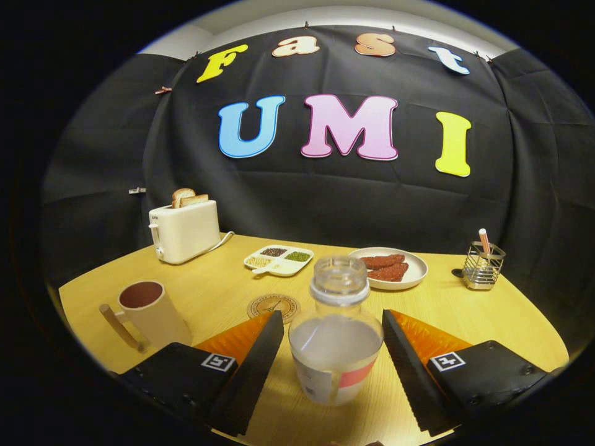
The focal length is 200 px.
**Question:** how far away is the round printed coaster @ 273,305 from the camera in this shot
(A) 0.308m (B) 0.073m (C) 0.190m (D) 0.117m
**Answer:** A

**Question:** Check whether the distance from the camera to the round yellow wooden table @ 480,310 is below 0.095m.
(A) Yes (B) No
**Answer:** B

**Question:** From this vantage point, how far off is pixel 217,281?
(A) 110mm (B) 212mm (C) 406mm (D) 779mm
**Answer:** C

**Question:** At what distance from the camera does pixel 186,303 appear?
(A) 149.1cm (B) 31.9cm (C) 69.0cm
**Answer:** B

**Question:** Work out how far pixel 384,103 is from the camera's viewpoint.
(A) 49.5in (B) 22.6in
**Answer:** B

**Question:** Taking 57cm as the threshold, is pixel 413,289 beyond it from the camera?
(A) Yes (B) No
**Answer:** B

